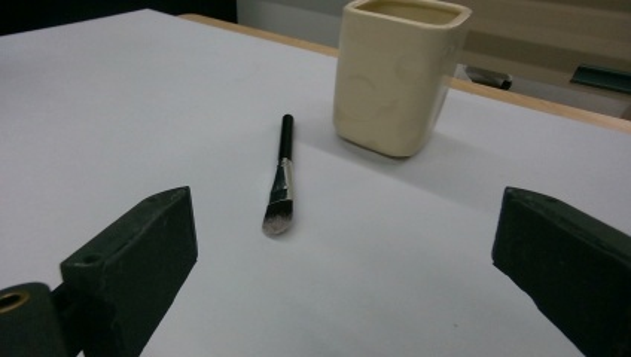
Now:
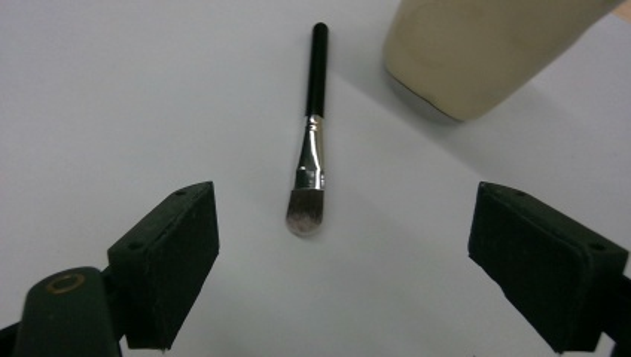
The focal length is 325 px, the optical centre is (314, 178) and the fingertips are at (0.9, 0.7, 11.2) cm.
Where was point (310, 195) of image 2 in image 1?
[282, 204]
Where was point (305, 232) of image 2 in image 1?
[279, 230]
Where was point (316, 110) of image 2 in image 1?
[286, 155]
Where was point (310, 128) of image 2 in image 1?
[282, 165]
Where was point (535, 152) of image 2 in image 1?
[471, 176]
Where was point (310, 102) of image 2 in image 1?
[281, 153]
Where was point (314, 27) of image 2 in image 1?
[283, 117]
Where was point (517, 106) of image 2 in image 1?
[446, 150]
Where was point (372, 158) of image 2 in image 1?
[334, 186]
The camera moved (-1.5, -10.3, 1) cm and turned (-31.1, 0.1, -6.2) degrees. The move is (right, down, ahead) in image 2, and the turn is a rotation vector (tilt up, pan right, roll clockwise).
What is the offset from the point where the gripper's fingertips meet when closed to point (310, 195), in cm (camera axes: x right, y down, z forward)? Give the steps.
In image 1: (282, 204)
Lens distortion: small
Without the rotation = (282, 204) rotated by (31.1, -0.1, 6.2) degrees = (285, 12)
Parallax in y = 12 - 195 = -183 px
Pixels from centre = 12 - 178 = -166 px
Depth = (focal length * move down - pixels from centre * move ahead) / parallax = (325 * (-10.3) - (-166) * 1) / (-183) = (-3347.5 - (-166)) / (-183) = -3181.5 / (-183) = 17.4 cm
Right of the camera = (x - centre x) * depth / focal length = (310 - 314) * 17.4 / 325 = -0.2 cm
Down from the camera = (y - centre y) * depth / focal length = (195 - 178) * 17.4 / 325 = 0.9 cm
From the fingertips = (right, down, depth) - fingertips = (-0.2, 0.9, 17.4) - (0.9, 0.7, 11.2) = (-1.1, 0.2, 6.2) cm
Would the fingertips close on that exact spot? no
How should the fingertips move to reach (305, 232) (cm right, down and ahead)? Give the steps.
In image 1: (279, 230)
Lens distortion: small
Without the rotation = (279, 230) rotated by (31.1, -0.1, 6.2) degrees = (280, 42)
Parallax in y = 42 - 232 = -190 px
Pixels from centre = 42 - 178 = -136 px
Depth = (focal length * move down - pixels from centre * move ahead) / parallax = (325 * (-10.3) - (-136) * 1) / (-190) = (-3347.5 - (-136)) / (-190) = -3211.5 / (-190) = 16.9 cm
Right of the camera = (x - centre x) * depth / focal length = (305 - 314) * 16.9 / 325 = -0.5 cm
Down from the camera = (y - centre y) * depth / focal length = (232 - 178) * 16.9 / 325 = 2.8 cm
From the fingertips = (right, down, depth) - fingertips = (-0.5, 2.8, 16.9) - (0.9, 0.7, 11.2) = (-1.4, 2.1, 5.7) cm
Would the fingertips close on that exact spot? no
